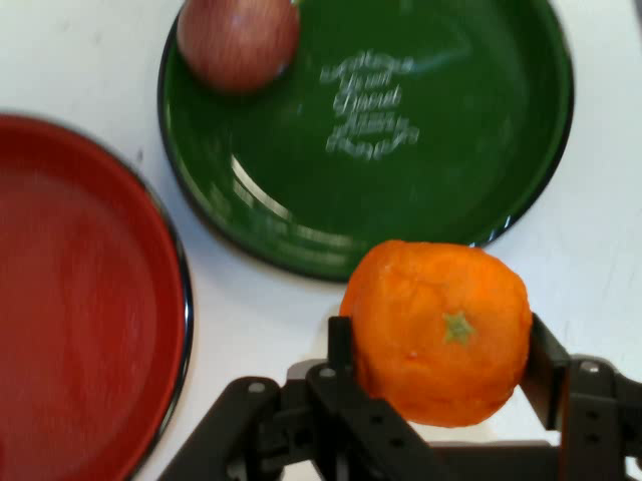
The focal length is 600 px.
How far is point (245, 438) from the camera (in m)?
0.12
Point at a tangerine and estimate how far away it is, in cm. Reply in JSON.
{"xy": [439, 334], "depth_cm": 15.4}
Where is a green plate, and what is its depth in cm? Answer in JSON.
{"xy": [470, 180], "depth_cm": 34.5}
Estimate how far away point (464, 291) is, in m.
0.16
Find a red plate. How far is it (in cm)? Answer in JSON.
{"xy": [81, 321], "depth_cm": 35.0}
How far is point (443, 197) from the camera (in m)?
0.34
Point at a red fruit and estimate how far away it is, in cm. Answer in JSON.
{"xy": [238, 41], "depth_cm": 31.7}
